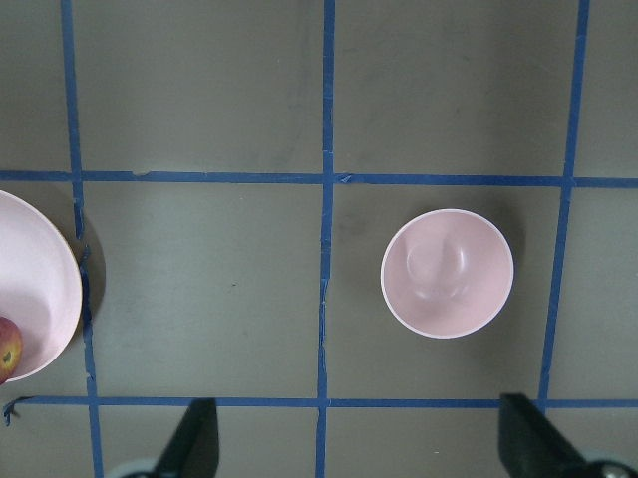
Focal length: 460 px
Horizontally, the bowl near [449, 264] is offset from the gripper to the right.
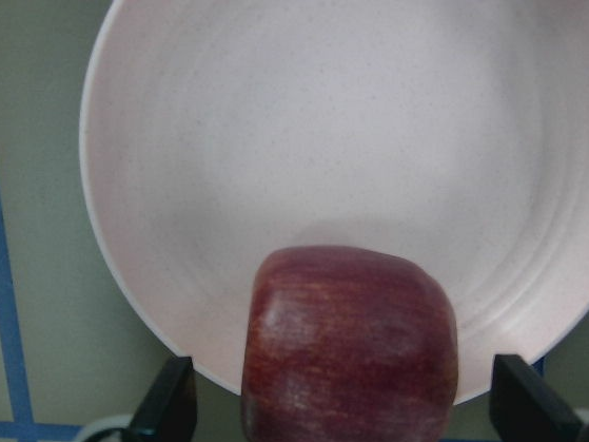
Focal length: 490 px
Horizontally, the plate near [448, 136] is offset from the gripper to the right.
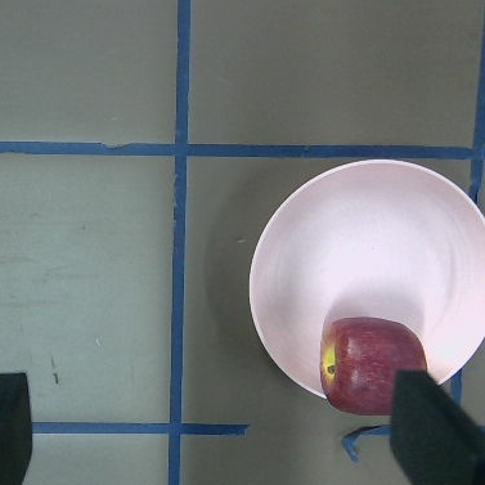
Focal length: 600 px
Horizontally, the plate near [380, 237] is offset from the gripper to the right.
